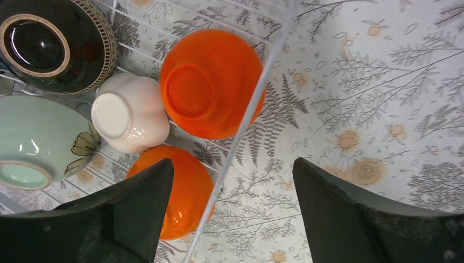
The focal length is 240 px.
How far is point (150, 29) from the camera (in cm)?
28.7
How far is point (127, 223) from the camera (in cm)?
8.6
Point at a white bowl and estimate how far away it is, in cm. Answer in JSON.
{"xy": [128, 115], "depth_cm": 24.5}
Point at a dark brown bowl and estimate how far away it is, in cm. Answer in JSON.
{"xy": [49, 44], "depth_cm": 21.2}
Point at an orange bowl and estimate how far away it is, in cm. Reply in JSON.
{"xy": [210, 81], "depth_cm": 19.3}
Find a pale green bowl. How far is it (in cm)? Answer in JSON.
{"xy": [38, 139], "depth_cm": 24.2}
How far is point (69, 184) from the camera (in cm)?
39.6
